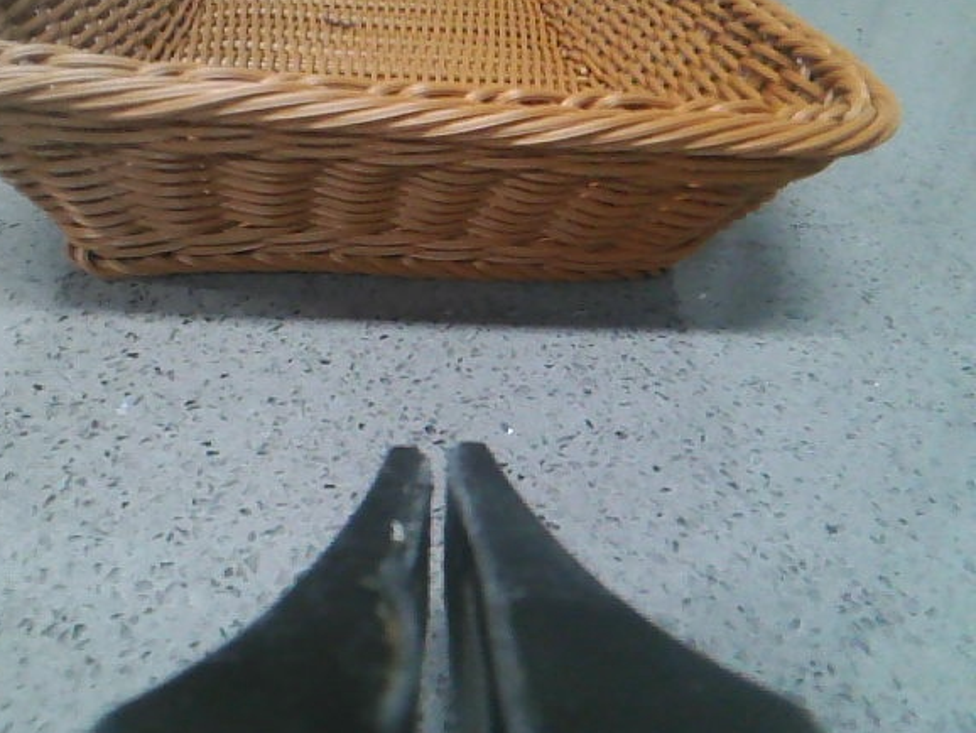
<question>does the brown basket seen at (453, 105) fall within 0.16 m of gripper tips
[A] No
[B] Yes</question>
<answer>[B] Yes</answer>
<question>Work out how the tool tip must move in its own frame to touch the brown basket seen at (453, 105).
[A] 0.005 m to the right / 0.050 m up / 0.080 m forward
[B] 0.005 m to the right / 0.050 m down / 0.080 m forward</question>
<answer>[A] 0.005 m to the right / 0.050 m up / 0.080 m forward</answer>
